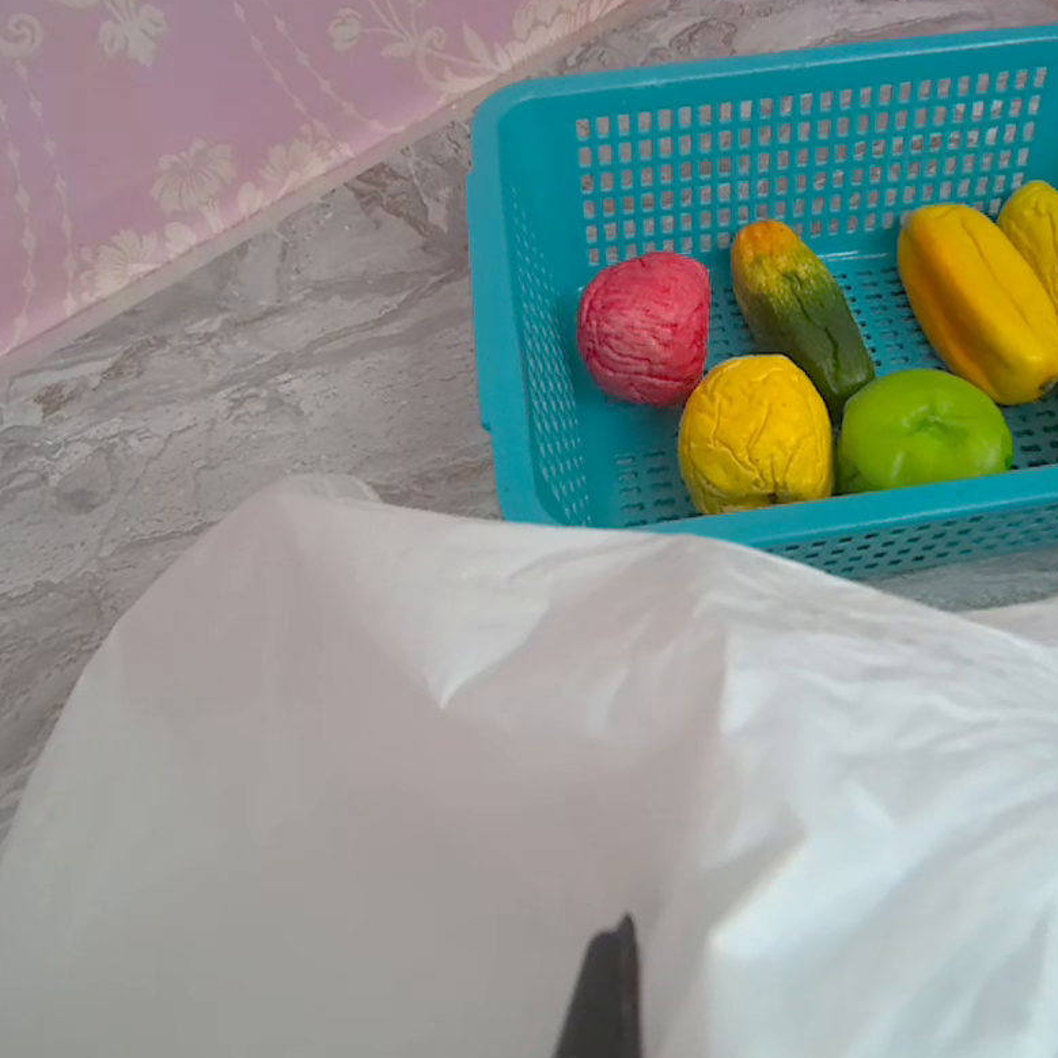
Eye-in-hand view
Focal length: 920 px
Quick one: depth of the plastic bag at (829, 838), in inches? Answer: 3.0 inches
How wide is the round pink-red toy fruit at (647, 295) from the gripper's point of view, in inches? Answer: 2.4 inches
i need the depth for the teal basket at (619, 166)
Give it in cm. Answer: 47.8 centimetres
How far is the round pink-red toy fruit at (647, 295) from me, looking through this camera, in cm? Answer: 42.5 centimetres
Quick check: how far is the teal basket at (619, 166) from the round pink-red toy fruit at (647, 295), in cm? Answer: 9.1 centimetres
